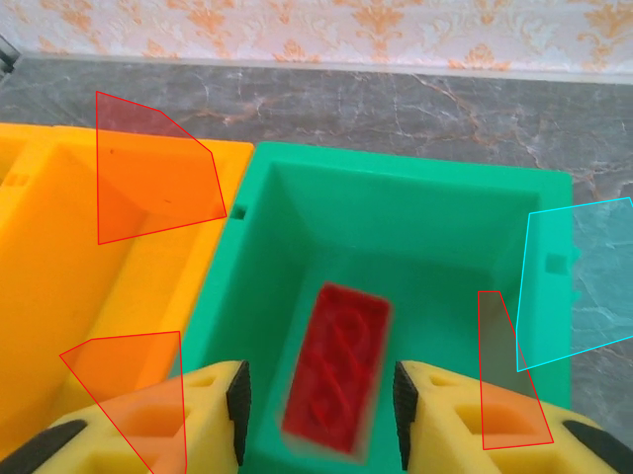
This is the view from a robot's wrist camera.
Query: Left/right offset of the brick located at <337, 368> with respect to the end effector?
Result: right by 0.3 inches
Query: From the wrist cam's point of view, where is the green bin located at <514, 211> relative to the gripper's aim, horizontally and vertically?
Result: right by 2.8 inches / up by 0.7 inches
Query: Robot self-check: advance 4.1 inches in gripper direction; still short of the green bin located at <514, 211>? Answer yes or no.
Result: no
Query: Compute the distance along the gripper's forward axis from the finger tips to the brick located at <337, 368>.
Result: 2.3 inches
